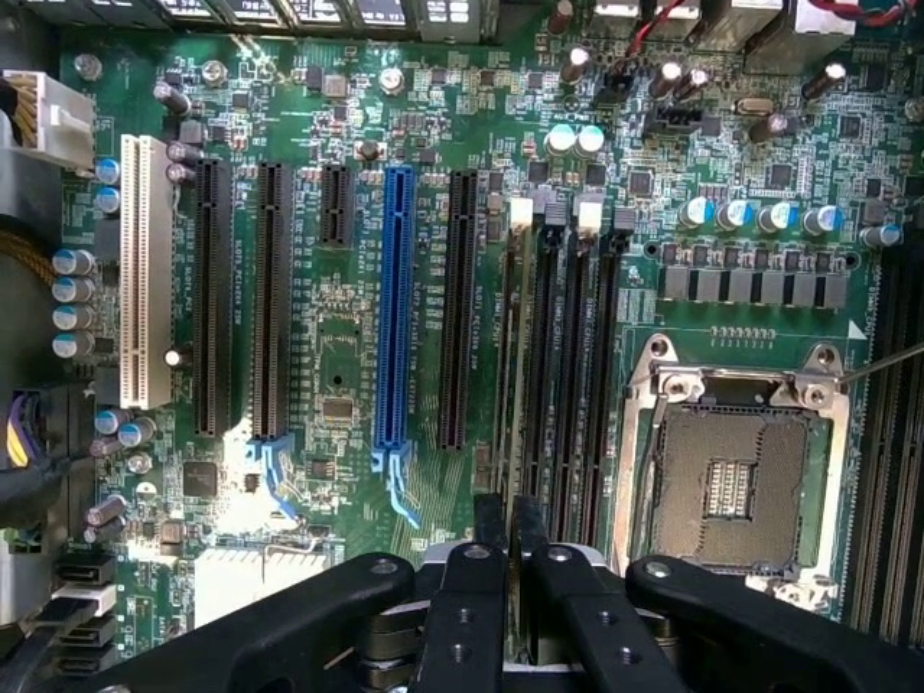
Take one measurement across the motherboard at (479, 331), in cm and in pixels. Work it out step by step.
Actual size ~ 27.3 cm
Opposite edges: (56, 344), (873, 319)
Size in the image = sqrt((873 - 56)**2 + (344 - 319)**2) = 817 px
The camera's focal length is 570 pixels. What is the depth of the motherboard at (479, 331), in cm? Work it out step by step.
Depth = focal length * actual size / size in the image = 570 * 27.3 / 817 = 19.0 cm
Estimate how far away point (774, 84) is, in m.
0.184
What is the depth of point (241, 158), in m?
0.189
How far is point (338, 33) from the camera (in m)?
0.185
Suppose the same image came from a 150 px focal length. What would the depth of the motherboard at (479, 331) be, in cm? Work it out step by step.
Depth = focal length * actual size / size in the image = 150 * 27.3 / 817 = 5.0 cm
